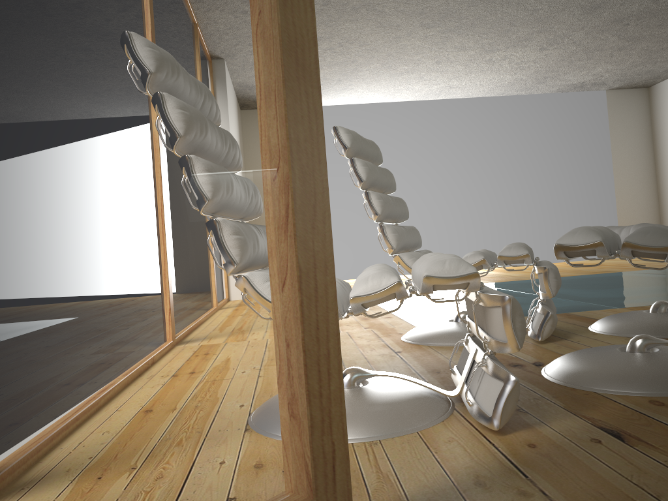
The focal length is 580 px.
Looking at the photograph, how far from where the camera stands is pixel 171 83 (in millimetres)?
677

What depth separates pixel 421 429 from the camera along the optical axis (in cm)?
132

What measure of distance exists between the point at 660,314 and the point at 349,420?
1657 mm

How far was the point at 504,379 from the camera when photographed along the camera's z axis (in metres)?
1.25

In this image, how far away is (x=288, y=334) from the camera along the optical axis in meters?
0.79

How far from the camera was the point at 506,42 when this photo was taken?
6.04m

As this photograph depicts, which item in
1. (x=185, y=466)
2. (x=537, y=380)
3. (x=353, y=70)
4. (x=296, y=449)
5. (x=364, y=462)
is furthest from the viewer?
(x=353, y=70)

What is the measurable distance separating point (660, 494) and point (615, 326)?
156 cm

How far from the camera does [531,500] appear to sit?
0.93 metres

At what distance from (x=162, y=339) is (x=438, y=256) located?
2.81 feet

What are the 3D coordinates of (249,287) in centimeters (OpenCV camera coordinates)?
(-11, 7, 74)

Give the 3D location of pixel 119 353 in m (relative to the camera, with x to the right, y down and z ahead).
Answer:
(-0.22, 0.13, 0.60)

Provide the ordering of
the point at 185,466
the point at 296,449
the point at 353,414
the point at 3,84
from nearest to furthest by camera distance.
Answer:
the point at 3,84 < the point at 185,466 < the point at 296,449 < the point at 353,414

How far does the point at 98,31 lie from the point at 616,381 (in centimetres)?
147

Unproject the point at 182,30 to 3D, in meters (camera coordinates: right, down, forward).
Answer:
(-0.18, -0.24, 0.70)

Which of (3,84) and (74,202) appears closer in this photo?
(3,84)

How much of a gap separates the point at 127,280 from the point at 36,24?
27 cm

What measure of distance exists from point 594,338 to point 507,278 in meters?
3.76

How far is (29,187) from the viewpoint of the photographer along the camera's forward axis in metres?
0.55

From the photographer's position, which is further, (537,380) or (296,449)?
(537,380)

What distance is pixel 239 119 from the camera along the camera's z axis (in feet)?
2.47

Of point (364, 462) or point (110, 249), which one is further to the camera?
point (364, 462)

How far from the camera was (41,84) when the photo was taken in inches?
22.1
